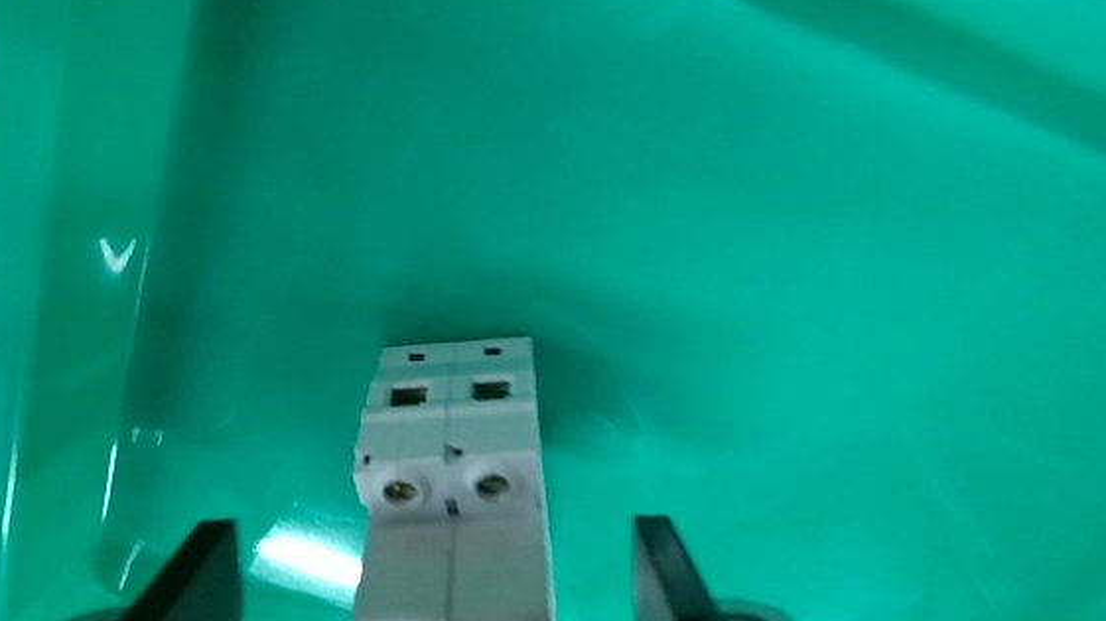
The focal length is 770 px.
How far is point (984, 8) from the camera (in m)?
0.126
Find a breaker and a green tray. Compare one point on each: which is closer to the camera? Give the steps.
Breaker: at (446, 576), depth ≈ 13.4 cm
Green tray: at (639, 178), depth ≈ 15.9 cm
Depths: 13.4 < 15.9
Closer to the camera: breaker
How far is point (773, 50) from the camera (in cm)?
14.6
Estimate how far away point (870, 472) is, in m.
0.195
